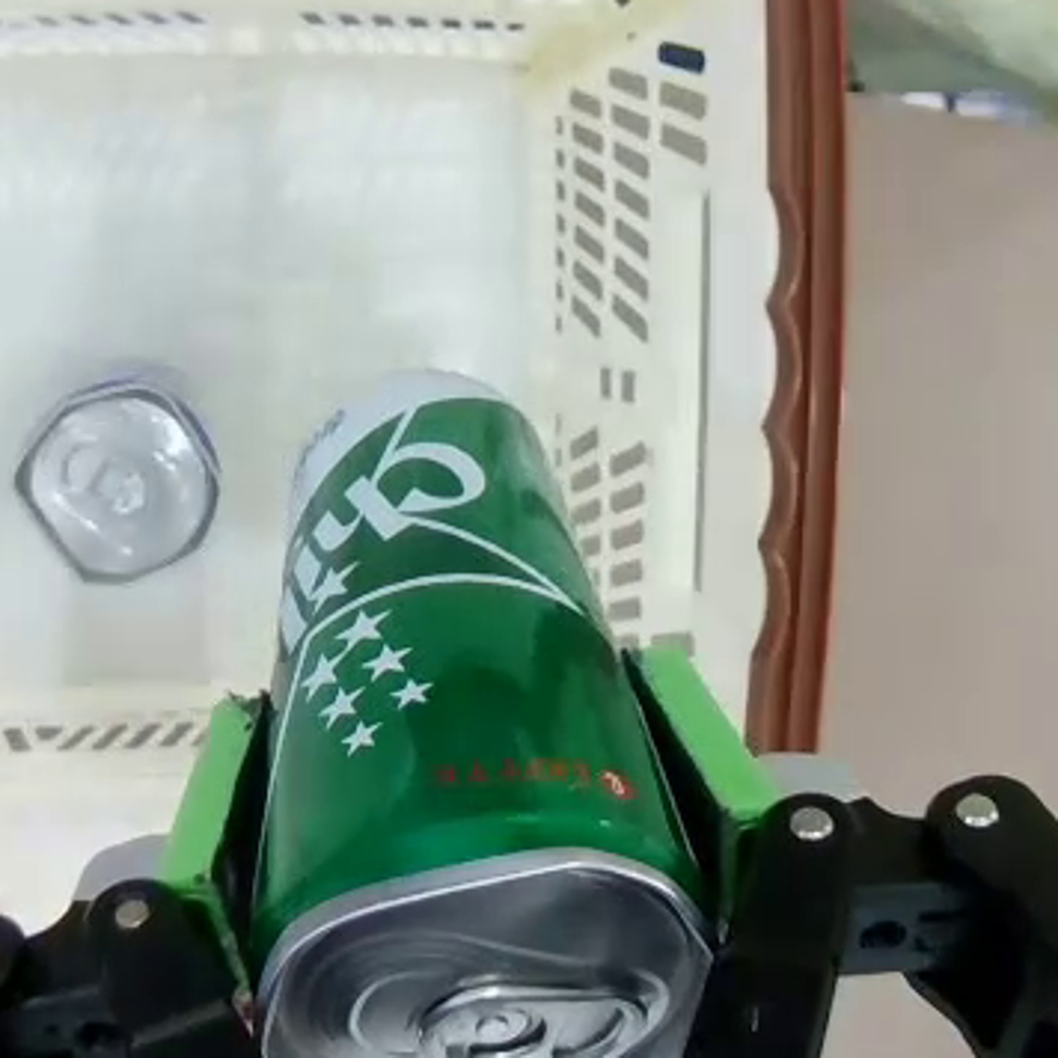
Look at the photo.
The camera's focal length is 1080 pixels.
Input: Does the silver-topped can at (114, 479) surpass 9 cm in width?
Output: nope
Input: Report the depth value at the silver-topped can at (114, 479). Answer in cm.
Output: 38.7 cm
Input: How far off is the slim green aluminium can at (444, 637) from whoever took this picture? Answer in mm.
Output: 133 mm
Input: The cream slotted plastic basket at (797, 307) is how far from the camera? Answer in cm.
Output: 22.1 cm
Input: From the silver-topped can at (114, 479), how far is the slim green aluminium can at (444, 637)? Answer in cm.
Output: 28.0 cm
